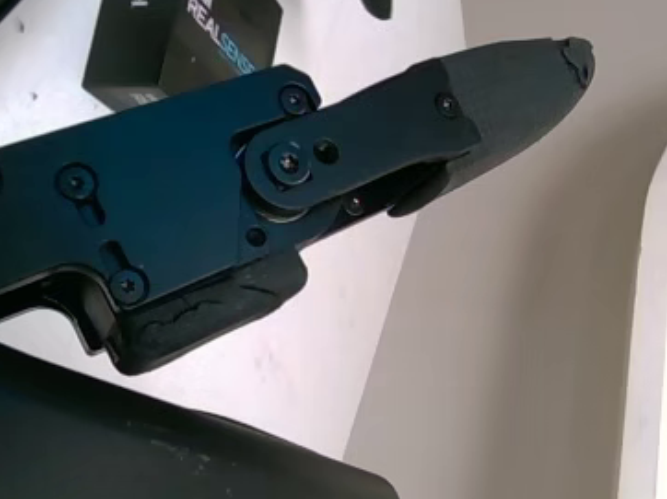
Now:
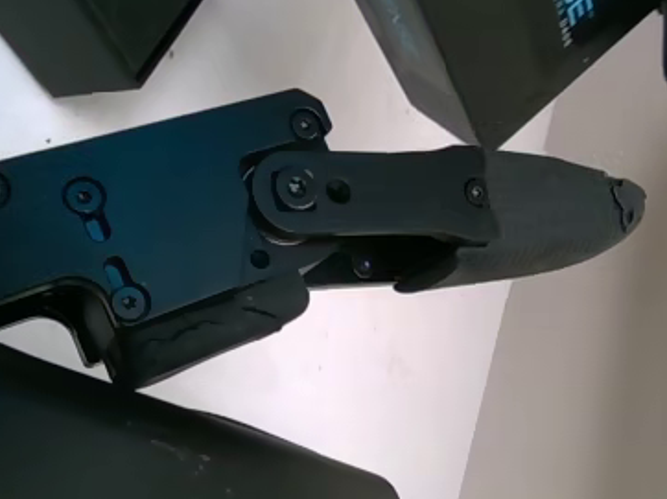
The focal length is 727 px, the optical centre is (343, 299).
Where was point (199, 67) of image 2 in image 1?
[57, 46]
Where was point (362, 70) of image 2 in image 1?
hidden
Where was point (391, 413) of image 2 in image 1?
[263, 409]
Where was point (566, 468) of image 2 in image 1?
[443, 470]
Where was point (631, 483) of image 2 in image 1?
[503, 485]
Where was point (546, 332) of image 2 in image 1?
[432, 338]
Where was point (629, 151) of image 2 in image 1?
[521, 169]
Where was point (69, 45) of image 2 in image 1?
out of view
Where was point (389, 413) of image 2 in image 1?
[261, 409]
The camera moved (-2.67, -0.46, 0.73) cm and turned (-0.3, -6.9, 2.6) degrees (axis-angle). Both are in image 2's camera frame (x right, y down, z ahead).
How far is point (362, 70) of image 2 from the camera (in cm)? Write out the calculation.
Same point in image 1: hidden, so can't triangulate
Depth by eye ≈ 44.8 cm
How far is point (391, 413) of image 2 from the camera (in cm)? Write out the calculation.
Same point in image 1: (263, 409)
Lens distortion: small
Without the rotation = (263, 409) rotated by (0.3, 6.9, -2.6) degrees = (356, 406)
Shift in x = 356 - 391 = -35 px
Pixels from centre = 356 - 343 = 13 px
Depth = (focal length * move right - pixels from centre * move ahead) / shift = (727 * (-2.67) - 13 * 0.73) / (-35) = (-1941.09 - 9.49) / (-35) = -1950.58 / (-35) = 55.7 cm
